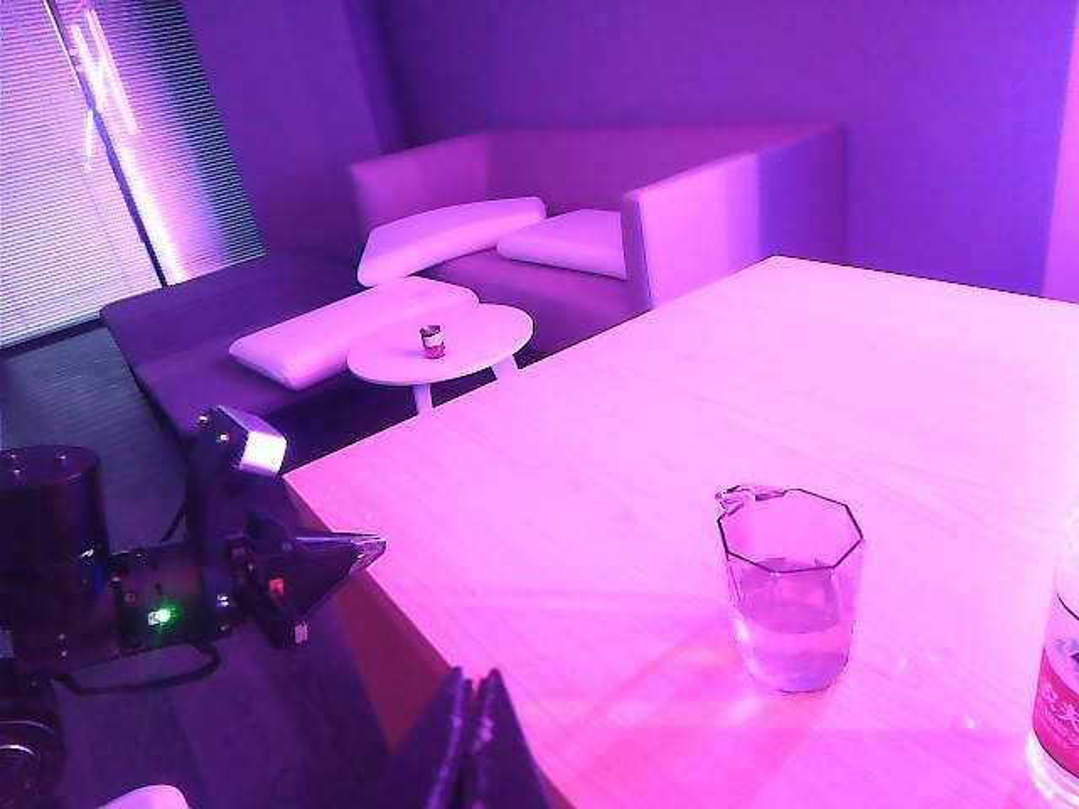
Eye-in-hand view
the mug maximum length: 12 cm
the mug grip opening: 7 cm
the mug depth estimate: 42 cm
